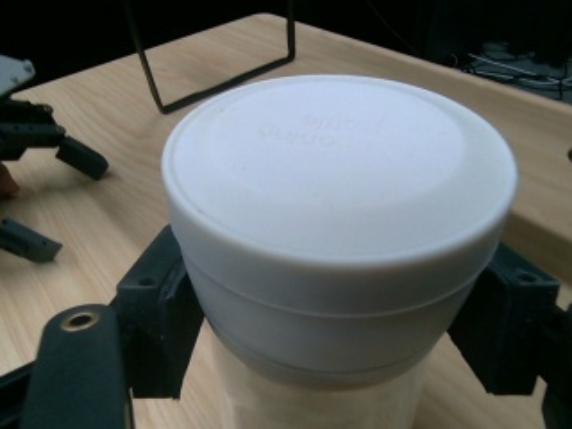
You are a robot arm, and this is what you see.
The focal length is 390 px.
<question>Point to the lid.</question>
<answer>(x=342, y=179)</answer>
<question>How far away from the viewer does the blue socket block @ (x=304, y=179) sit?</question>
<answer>not in this picture</answer>
